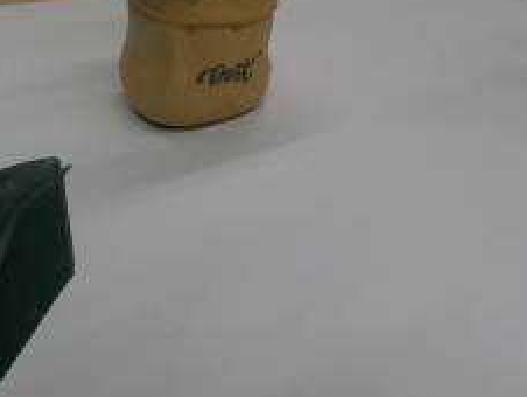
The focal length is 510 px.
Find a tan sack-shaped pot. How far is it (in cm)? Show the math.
Pixel: (199, 36)
Endpoints: (126, 13), (272, 25)
Size in pixels = √((272 − 126)² + (25 − 13)²) = 146 px
True size ≈ 7.4 cm
Distance = focal length × true size ÷ size in pixels = 510 × 7.4 ÷ 146 = 25.8 cm
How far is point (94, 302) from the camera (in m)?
0.178
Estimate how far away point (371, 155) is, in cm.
27.3
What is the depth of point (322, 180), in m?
0.251
